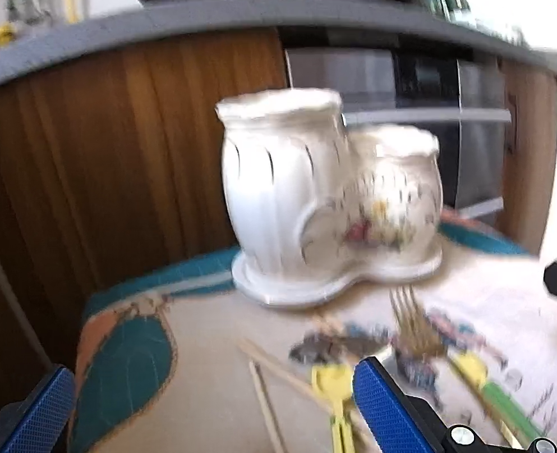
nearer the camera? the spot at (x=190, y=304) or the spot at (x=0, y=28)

the spot at (x=190, y=304)

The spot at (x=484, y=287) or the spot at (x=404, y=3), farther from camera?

the spot at (x=404, y=3)

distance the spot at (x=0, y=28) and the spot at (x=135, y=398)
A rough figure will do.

99 centimeters

